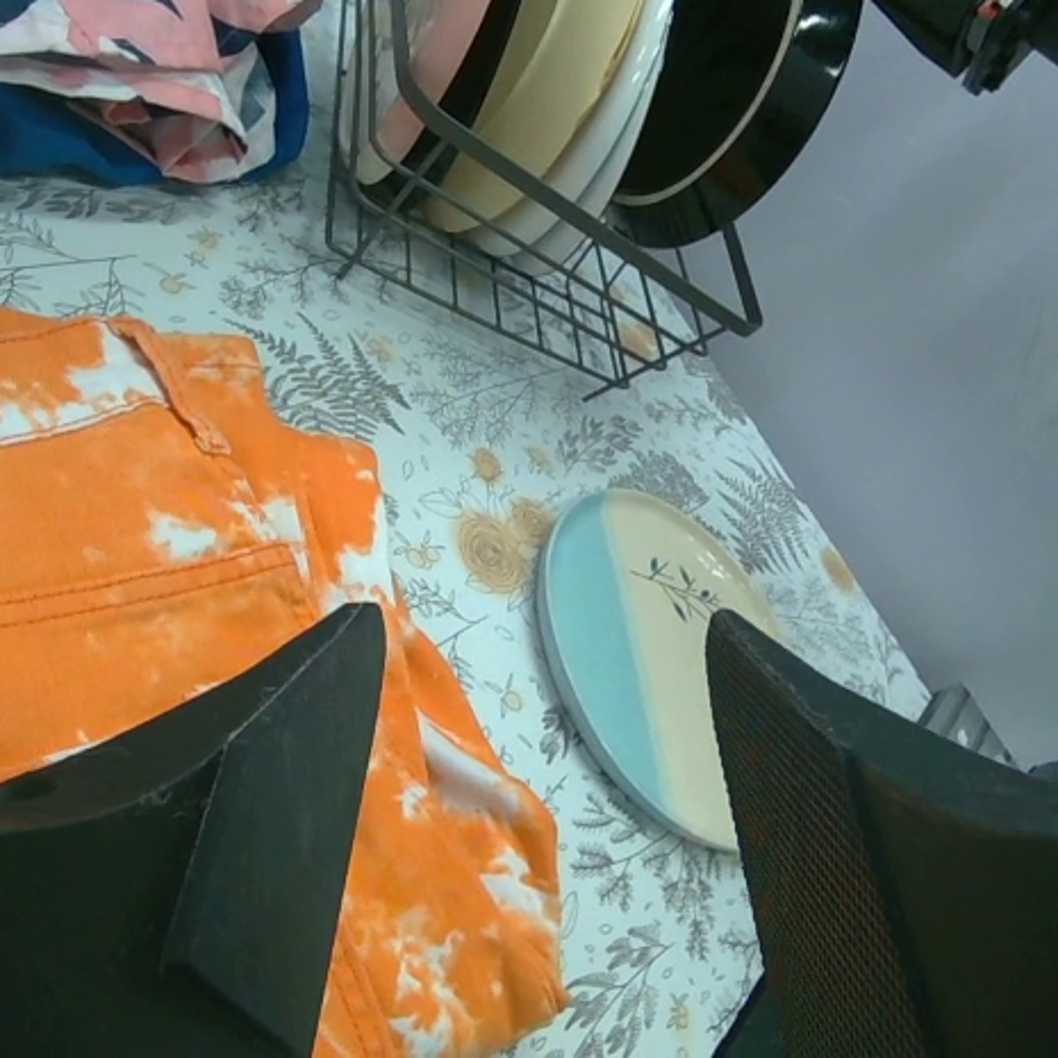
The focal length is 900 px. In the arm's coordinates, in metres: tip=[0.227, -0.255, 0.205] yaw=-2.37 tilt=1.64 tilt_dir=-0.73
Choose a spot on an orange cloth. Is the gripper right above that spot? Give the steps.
Orange cloth: at (87, 524)
Where the gripper would land: (112, 934)
Offset right in the picture ≈ -0.058 m
Offset up in the picture ≈ 0.091 m
Picture right, in the arm's axes = (cos(yaw), sin(yaw)) = (cos(-2.37), sin(-2.37)) = (-0.717, -0.697)
Picture up, in the arm's axes = (-sin(yaw), cos(yaw)) = (0.697, -0.717)
Move = offset right * picture right + offset up * picture up = -0.058 * (-0.717, -0.697) + 0.091 * (0.697, -0.717) = (0.105, -0.025) m
New position = tip + move = (0.227, -0.255) + (0.105, -0.025) = (0.332, -0.280) m
Length of the move = sqrt(0.105^2 + (-0.025)^2) = 0.108 m
Lined up (within 0.02 m)? 0.108 >= 0.02, so no
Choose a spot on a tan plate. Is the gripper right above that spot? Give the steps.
Tan plate: at (581, 10)
Where the gripper would land: (112, 934)
Offset right in the picture ≈ 0.015 m
Offset up in the picture ≈ 0.376 m
Picture right, in the arm's axes = (cos(yaw), sin(yaw)) = (cos(-2.37), sin(-2.37)) = (-0.717, -0.697)
Picture up, in the arm's axes = (-sin(yaw), cos(yaw)) = (0.697, -0.717)
Move = offset right * picture right + offset up * picture up = 0.015 * (-0.717, -0.697) + 0.376 * (0.697, -0.717) = (0.251, -0.280) m
New position = tip + move = (0.227, -0.255) + (0.251, -0.280) = (0.478, -0.535) m
Length of the move = sqrt(0.251^2 + (-0.280)^2) = 0.376 m
Lined up (within 0.02 m)? 0.376 >= 0.02, so no
